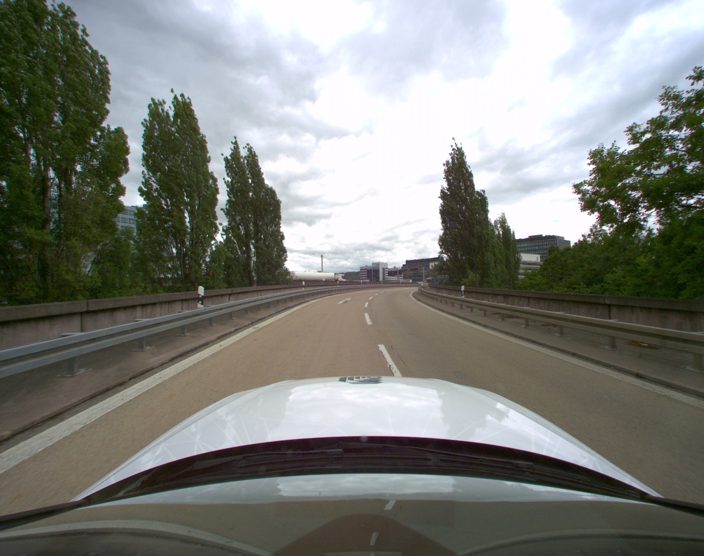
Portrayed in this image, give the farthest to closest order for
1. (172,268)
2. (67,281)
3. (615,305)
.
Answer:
(172,268) > (67,281) > (615,305)

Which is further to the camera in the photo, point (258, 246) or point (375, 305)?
point (258, 246)

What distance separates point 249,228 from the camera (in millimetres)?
30354

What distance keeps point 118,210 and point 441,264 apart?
84.7 feet

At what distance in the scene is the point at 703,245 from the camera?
5.25 metres

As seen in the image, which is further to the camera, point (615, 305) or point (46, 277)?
point (46, 277)

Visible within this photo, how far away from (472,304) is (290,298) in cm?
1205

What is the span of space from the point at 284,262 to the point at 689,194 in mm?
30006

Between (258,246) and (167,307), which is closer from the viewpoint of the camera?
(167,307)

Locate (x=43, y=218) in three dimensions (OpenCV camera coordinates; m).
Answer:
(-15.24, -2.77, 12.80)

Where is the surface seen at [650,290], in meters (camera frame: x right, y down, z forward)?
(7.65, 0.35, 6.87)

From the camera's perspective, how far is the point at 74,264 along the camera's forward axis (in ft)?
45.0

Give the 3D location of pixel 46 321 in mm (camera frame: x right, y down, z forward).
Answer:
(-5257, 750, 4457)

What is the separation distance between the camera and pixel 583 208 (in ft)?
32.2

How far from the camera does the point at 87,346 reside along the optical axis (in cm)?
385

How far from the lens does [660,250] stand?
23.3 feet

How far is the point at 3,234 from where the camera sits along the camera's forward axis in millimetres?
12035

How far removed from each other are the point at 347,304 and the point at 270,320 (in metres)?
7.08

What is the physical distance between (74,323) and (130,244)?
14662 mm

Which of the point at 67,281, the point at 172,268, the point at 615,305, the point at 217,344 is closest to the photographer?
the point at 217,344

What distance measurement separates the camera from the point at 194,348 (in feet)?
18.3

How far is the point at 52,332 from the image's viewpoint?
4.56m

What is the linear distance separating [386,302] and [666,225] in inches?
548
